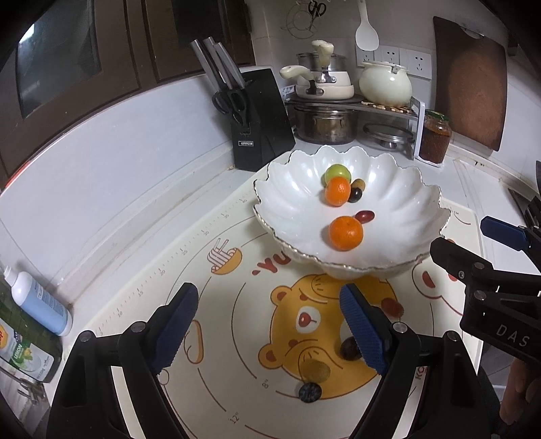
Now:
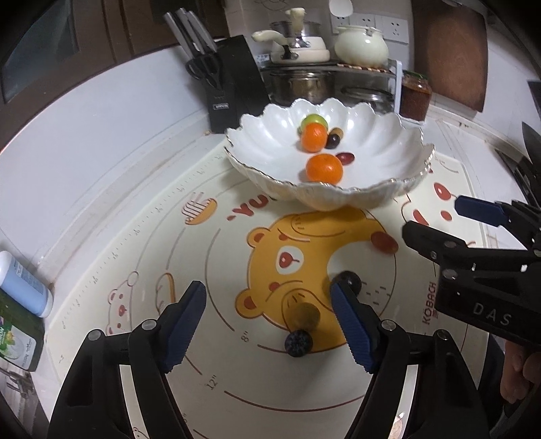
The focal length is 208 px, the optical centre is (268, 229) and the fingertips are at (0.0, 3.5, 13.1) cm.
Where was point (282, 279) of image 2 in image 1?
[300, 337]
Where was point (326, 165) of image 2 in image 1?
[348, 231]
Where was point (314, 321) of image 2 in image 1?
[324, 376]
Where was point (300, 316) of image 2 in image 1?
[313, 371]
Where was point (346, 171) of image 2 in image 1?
[365, 230]
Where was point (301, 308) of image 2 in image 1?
[315, 364]
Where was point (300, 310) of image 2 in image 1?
[313, 366]
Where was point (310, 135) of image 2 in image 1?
[334, 190]
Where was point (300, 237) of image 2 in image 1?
[318, 298]
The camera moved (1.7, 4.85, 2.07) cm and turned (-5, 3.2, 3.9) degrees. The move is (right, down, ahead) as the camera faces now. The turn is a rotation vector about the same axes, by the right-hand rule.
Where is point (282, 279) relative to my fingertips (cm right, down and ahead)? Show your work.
In image 1: (300, 337)
Lens distortion: too large to triangulate
Depth ≈ 18.8 cm
Right of the camera = (x − centre x) × depth / focal length = (282 − 268) × 18.8 / 208 = 1.3 cm
Down from the camera = (y − centre y) × depth / focal length = (279 − 229) × 18.8 / 208 = 4.5 cm
Offset = (right, down, depth) − fingertips = (1.3, 4.5, 18.8) − (0.0, 3.5, 13.1) = (1.3, 1.0, 5.7) cm
Between the fingers? no
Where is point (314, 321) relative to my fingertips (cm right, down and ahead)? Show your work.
In image 1: (324, 376)
Lens distortion: too large to triangulate
Depth ≈ 14.5 cm
Right of the camera ≈ 3.5 cm
Down from the camera ≈ 7.0 cm
Offset = (right, down, depth) − fingertips = (3.5, 7.0, 14.5) − (0.0, 3.5, 13.1) = (3.5, 3.5, 1.4) cm
Between the fingers? no
